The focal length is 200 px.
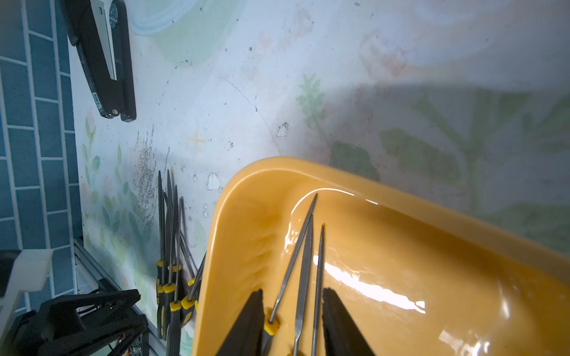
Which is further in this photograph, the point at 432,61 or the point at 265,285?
the point at 265,285

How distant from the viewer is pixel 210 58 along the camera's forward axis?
19.8 cm

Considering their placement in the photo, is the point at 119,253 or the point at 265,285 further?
the point at 119,253

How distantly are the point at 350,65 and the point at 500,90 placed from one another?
0.252ft

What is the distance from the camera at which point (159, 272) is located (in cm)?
27.3

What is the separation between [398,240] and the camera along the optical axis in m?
0.12

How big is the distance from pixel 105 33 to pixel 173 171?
19.7 centimetres

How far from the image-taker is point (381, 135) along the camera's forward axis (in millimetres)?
126

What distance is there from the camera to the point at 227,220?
0.12 metres

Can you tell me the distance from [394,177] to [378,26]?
3.39 inches

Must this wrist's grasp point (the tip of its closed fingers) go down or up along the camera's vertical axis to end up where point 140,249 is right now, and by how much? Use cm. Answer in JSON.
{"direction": "down", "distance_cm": 4.9}

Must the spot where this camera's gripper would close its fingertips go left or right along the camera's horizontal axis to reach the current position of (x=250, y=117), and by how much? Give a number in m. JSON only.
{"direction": "left", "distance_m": 0.033}

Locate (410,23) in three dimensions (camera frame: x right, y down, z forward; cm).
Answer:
(7.0, -8.5, 11.3)

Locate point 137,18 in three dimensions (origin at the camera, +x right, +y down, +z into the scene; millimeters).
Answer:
(-195, -202, 262)

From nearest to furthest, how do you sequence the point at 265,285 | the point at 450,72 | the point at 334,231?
the point at 450,72 → the point at 334,231 → the point at 265,285

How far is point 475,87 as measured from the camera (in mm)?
102

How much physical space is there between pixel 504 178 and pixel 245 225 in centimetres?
14.3

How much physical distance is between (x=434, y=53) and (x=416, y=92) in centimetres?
1.9

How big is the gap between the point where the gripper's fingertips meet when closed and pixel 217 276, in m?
0.06

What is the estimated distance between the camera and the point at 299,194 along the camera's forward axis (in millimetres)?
153

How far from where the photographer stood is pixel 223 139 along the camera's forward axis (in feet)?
0.66

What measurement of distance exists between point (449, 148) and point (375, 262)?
0.08 m

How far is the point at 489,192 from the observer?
10.3cm

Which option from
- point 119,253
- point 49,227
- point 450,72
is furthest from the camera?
point 49,227

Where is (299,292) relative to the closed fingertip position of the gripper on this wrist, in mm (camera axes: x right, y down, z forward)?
(10, 29, 63)

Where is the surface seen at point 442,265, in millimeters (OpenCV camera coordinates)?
(88, 43, 112)
